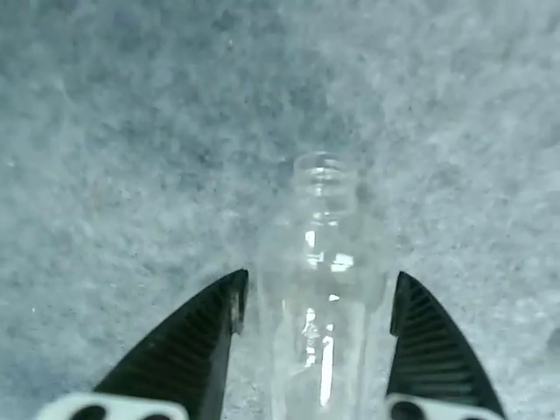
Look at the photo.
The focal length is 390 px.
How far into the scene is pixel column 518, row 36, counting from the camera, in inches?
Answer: It's roughly 4.2 inches from the lens.
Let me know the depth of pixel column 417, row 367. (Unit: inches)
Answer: About 3.3 inches from the camera.
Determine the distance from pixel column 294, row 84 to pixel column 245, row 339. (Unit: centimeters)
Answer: ~10.8 centimeters
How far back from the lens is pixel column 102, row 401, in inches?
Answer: 2.7 inches, roughly.
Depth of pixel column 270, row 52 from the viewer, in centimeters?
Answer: Its depth is about 11.4 centimeters.
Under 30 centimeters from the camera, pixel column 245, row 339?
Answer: yes
